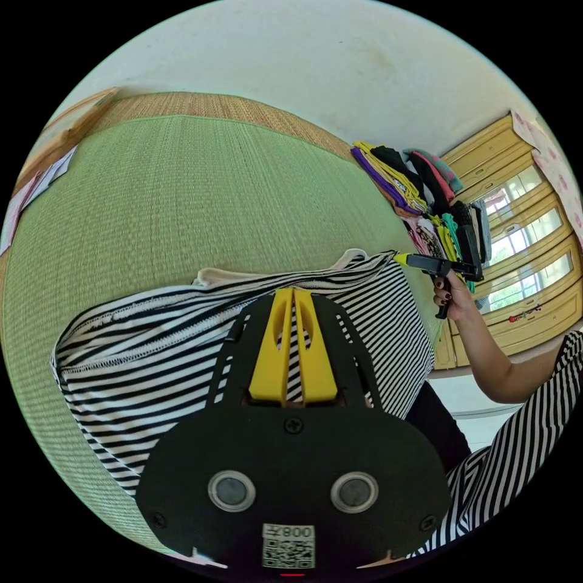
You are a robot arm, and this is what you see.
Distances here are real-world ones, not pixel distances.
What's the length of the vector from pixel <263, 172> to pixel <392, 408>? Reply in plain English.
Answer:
Straight-line distance, pixel <263, 172> to pixel <392, 408>: 62.9cm.
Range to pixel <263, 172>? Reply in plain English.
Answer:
The distance from the camera to pixel <263, 172> is 34.3cm.
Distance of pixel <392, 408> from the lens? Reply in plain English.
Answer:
The image puts pixel <392, 408> at a depth of 30.4cm.
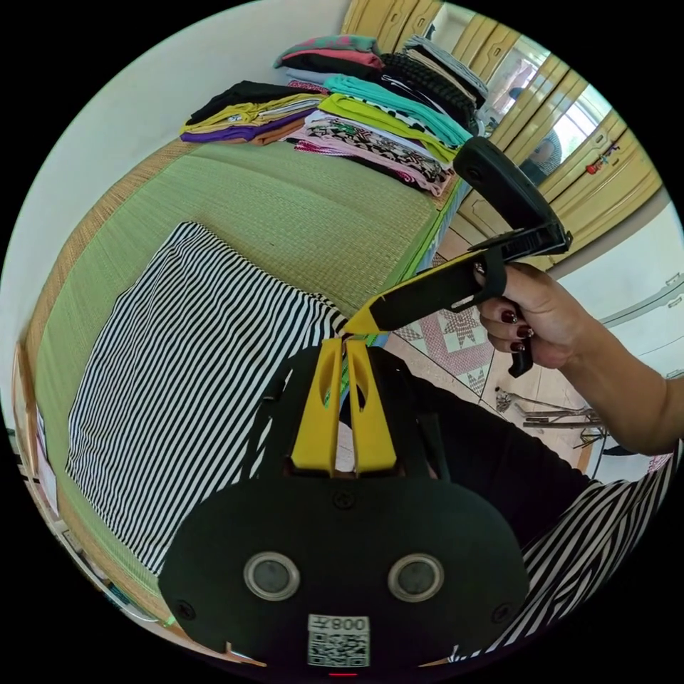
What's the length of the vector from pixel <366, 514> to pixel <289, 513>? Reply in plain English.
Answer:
Straight-line distance, pixel <366, 514> to pixel <289, 513>: 2.1cm.
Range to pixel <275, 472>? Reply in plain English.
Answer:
The distance from the camera to pixel <275, 472> is 5.8cm.
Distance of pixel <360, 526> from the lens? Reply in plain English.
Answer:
The image puts pixel <360, 526> at a depth of 4.1cm.
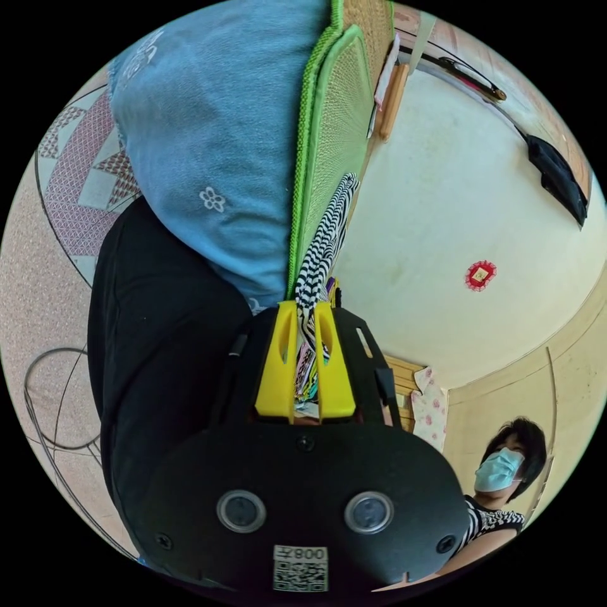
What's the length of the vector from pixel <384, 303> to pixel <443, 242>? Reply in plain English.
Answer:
Straight-line distance, pixel <384, 303> to pixel <443, 242>: 96.6cm.
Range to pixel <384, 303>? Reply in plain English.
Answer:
The distance from the camera to pixel <384, 303> is 202.2cm.
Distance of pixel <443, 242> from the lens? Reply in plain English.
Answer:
The image puts pixel <443, 242> at a depth of 132.1cm.
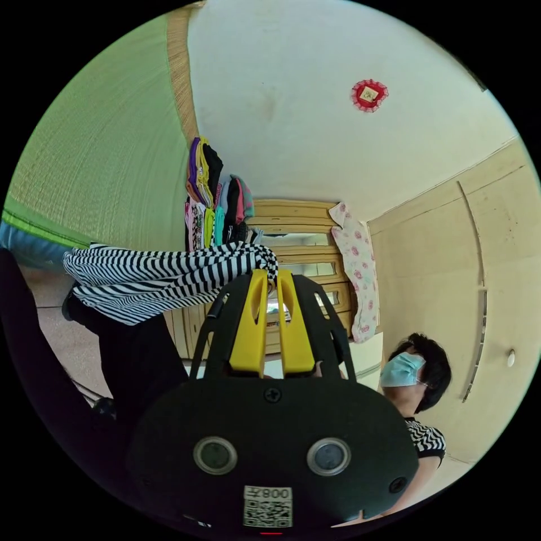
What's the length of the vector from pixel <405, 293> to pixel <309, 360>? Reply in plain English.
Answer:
Straight-line distance, pixel <405, 293> to pixel <309, 360>: 336.9cm.
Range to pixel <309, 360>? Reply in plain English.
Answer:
The distance from the camera to pixel <309, 360> is 6.4cm.
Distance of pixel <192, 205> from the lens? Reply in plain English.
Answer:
The image puts pixel <192, 205> at a depth of 103.4cm.
